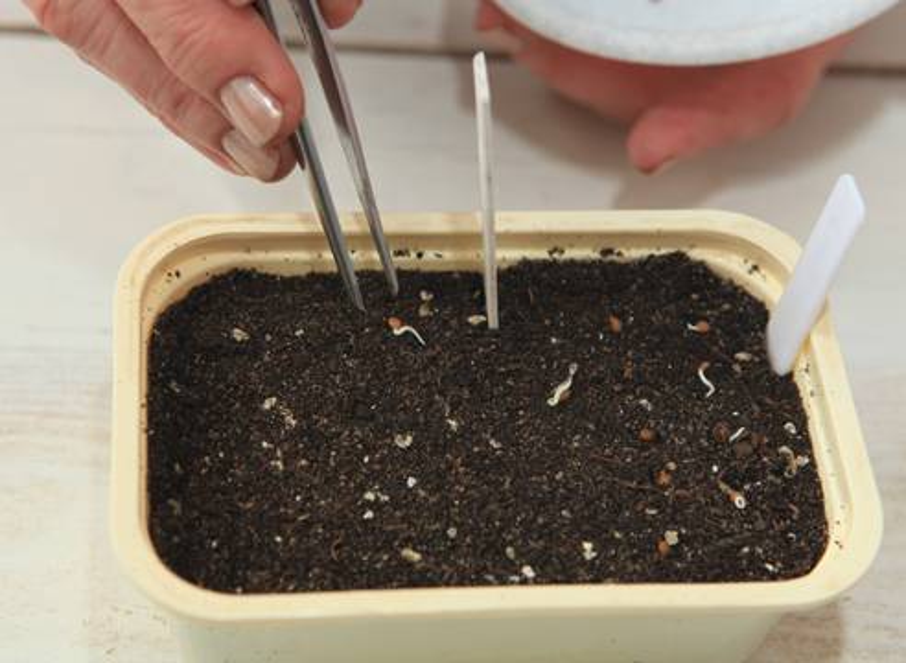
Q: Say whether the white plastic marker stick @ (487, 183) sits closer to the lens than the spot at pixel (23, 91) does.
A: Yep
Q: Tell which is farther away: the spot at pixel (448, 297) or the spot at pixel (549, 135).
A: Between the spot at pixel (448, 297) and the spot at pixel (549, 135), the object deeper in the scene is the spot at pixel (549, 135).
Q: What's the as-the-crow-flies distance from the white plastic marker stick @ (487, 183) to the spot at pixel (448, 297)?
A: The direct distance between the white plastic marker stick @ (487, 183) and the spot at pixel (448, 297) works out to 0.047 metres.
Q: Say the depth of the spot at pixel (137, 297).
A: Seen from the camera, the spot at pixel (137, 297) lies at a depth of 0.420 metres.
